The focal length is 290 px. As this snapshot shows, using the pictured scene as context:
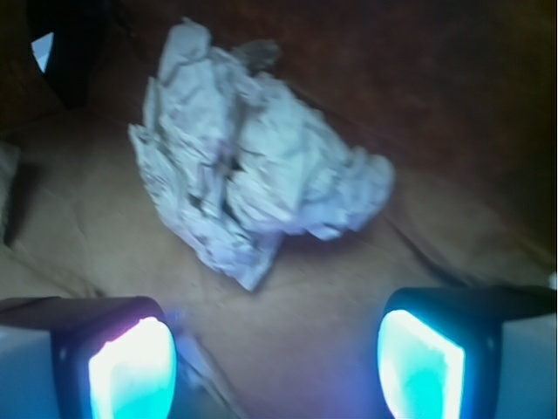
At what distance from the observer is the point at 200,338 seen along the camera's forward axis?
0.07 metres

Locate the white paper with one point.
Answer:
(252,175)

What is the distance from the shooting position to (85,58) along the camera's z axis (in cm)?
8.8

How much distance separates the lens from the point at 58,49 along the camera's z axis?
86mm

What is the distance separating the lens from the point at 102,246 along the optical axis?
0.263 ft

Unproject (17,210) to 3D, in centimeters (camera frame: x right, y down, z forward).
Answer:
(-7.6, -0.1, 8.2)

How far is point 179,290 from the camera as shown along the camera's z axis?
0.08 m

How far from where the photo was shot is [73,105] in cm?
9.2

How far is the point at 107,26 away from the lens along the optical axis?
0.08 m

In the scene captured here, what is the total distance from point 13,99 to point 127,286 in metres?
0.07

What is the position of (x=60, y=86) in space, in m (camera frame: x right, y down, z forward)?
(-0.068, -0.042, 0.090)

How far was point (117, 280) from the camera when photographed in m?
0.08
